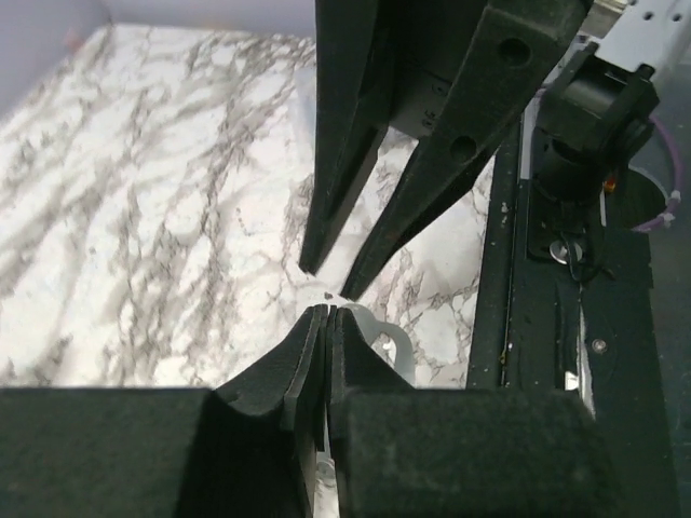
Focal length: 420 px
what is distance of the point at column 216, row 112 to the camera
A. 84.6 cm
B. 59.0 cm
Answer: B
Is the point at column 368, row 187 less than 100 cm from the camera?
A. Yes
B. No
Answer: A
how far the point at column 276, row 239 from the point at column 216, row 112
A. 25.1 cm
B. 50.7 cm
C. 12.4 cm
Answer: A
